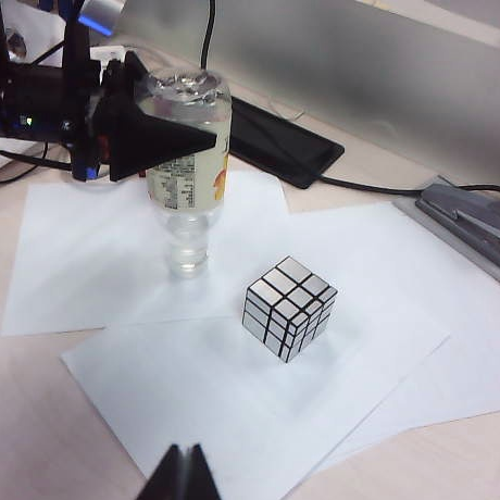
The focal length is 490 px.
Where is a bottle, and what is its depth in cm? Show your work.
Location: (186, 185)
Edges: (147, 177), (226, 166)
Span in the image = sqrt((226 - 147)**2 + (177 - 166)**2) = 80 px
Actual span ~ 6.2 cm
Depth = focal length * actual span / span in the image = 490 * 6.2 / 80 = 38.0 cm
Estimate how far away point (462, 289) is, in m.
0.515
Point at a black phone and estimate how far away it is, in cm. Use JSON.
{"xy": [269, 141], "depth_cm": 65.3}
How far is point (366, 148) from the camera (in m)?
0.672
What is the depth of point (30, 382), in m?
0.420
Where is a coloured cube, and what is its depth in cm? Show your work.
Location: (287, 307)
Edges: (259, 338), (315, 275)
Span in the image = sqrt((315 - 259)**2 + (338 - 275)**2) = 84 px
Actual span ~ 7.7 cm
Depth = focal length * actual span / span in the image = 490 * 7.7 / 84 = 44.9 cm
